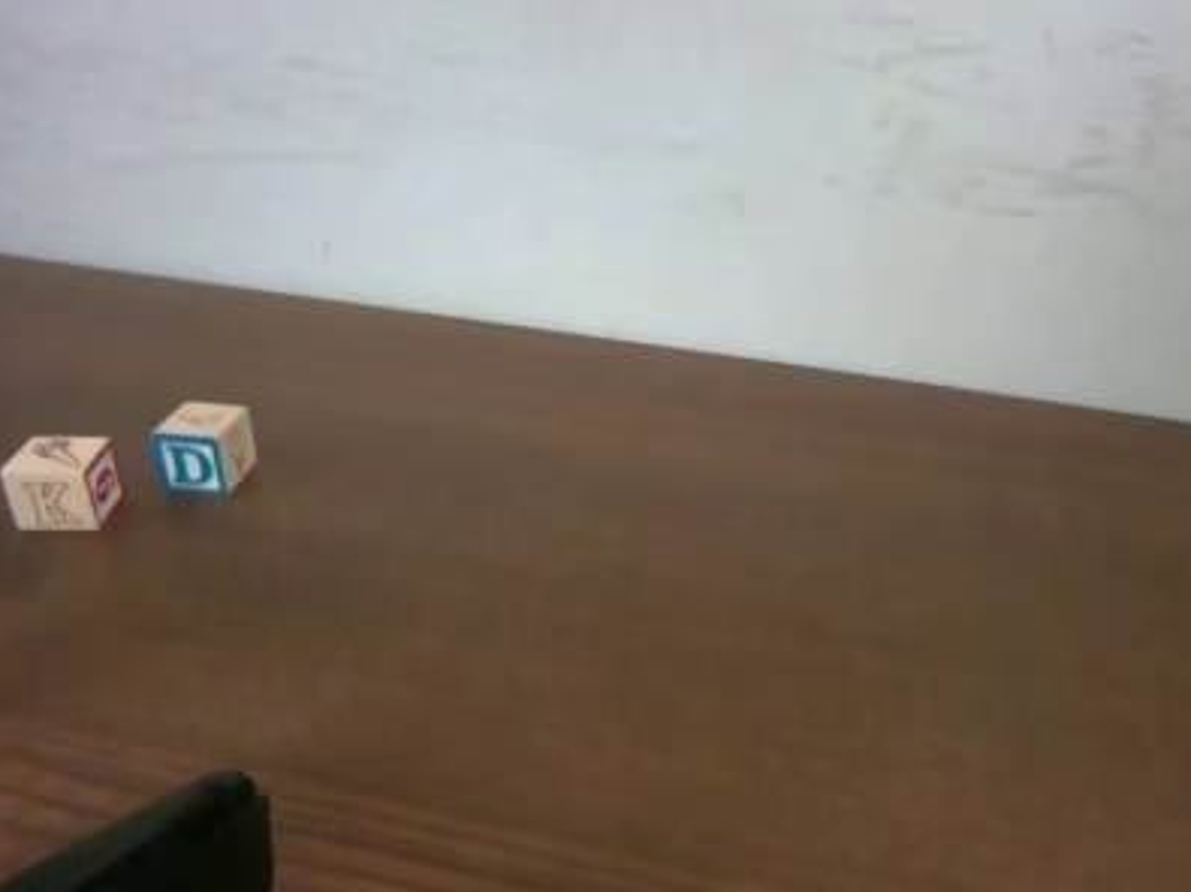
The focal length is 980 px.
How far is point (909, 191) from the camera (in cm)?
57.2
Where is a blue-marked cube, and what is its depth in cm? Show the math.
Position in the image: (206, 438)
Edge pixels: (205, 405), (205, 492)
Apparent span = 492 - 405 = 87 px
Physical span ≈ 3.9 cm
Distance from the camera = focal length · physical span / apparent span = 980 · 3.9 / 87 = 43.9 cm
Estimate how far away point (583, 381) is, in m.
0.58
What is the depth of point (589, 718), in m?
0.34
